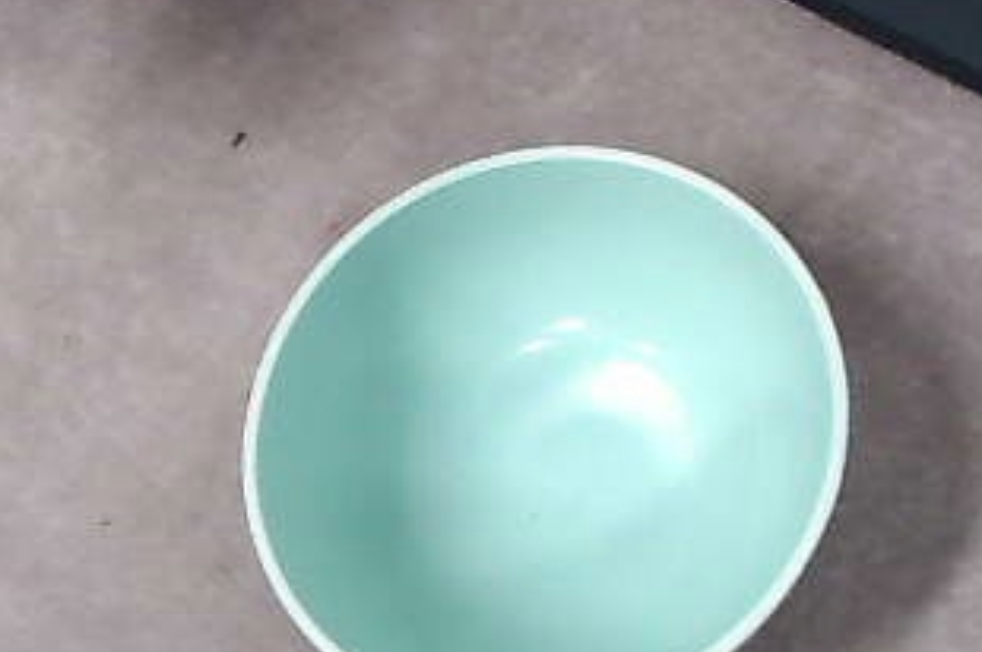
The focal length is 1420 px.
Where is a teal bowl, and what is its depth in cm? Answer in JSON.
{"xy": [546, 444], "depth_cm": 32.7}
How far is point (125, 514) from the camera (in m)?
0.37
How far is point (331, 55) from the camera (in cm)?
39.1
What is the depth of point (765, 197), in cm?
33.6
